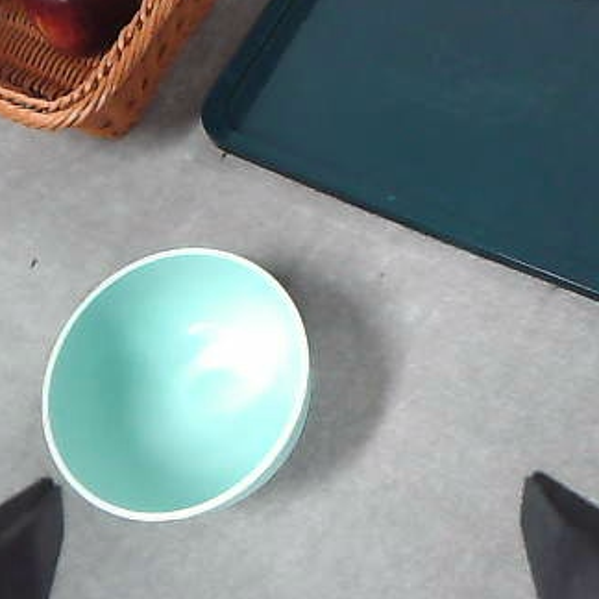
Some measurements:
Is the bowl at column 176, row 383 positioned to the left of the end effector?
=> yes
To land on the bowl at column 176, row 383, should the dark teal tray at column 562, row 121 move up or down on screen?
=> down
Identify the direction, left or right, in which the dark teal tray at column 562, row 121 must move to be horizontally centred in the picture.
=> left
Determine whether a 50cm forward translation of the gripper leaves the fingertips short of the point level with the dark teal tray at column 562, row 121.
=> no
